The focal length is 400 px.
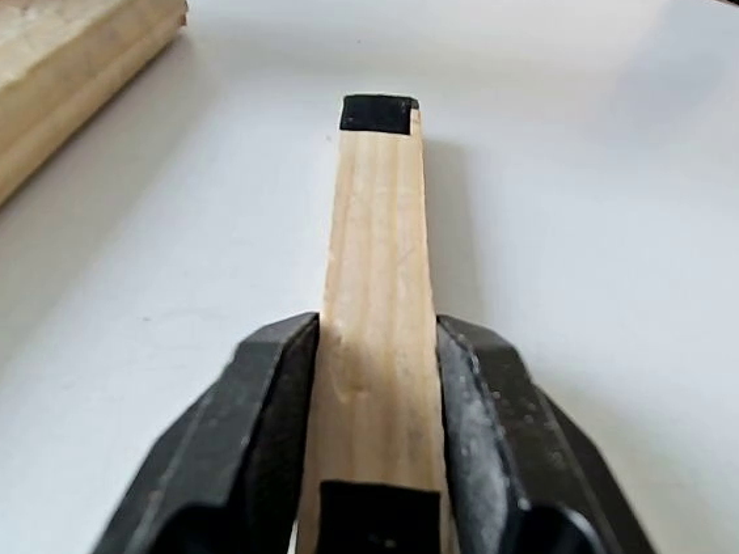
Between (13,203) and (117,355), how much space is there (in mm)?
73

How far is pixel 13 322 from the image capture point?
0.107 meters

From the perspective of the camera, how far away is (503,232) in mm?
142

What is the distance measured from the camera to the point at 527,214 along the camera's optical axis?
14.9 centimetres

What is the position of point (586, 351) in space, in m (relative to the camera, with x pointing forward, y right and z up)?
(0.114, 0.063, -0.022)

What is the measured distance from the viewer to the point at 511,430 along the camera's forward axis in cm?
5.6

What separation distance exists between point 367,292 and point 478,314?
0.041 m

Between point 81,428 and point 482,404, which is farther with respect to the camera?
point 81,428

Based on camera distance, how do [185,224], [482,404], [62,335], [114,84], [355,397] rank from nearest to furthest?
1. [482,404]
2. [355,397]
3. [62,335]
4. [185,224]
5. [114,84]

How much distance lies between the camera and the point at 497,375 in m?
0.065

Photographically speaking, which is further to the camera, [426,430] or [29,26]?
[29,26]

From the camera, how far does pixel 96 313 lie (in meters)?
0.111

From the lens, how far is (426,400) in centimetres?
8.1

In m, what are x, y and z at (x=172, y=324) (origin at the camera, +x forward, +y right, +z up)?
(0.111, -0.055, -0.013)

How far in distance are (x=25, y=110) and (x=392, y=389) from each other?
0.479ft

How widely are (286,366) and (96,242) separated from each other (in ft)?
0.309

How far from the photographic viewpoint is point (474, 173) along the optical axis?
16.1 centimetres

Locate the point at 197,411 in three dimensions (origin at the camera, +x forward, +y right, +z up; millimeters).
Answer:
(60, -26, -21)

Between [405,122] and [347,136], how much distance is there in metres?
0.022

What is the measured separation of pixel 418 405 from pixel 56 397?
87mm

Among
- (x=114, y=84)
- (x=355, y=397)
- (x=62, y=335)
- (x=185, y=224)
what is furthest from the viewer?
(x=114, y=84)

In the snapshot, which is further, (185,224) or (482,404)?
(185,224)

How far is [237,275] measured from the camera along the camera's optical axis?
12.4 cm
